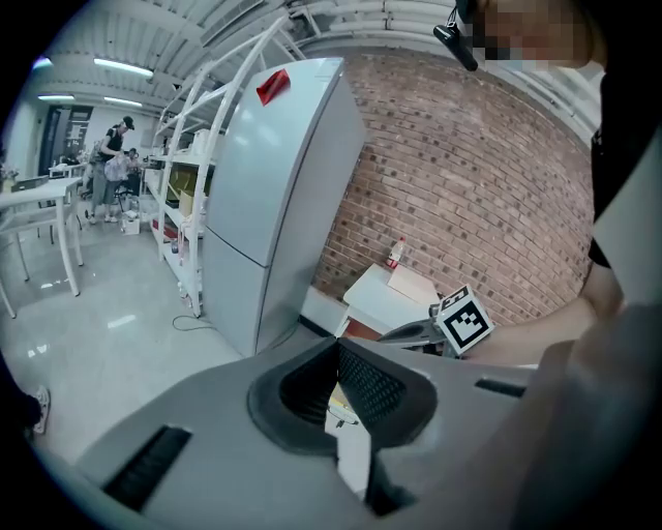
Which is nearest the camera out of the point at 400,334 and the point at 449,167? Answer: the point at 400,334
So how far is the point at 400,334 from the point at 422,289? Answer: 54 cm
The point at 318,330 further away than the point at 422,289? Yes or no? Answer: yes
